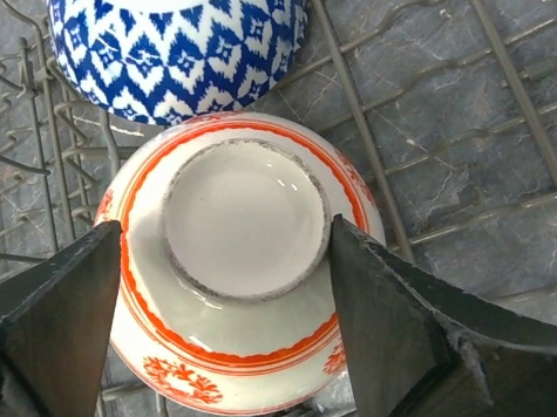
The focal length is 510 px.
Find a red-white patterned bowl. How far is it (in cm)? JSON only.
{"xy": [226, 339], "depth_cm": 14.4}
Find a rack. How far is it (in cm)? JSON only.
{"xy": [520, 107], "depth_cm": 17.6}
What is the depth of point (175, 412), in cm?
25.3
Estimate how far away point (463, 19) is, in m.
0.197
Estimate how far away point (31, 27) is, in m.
0.368
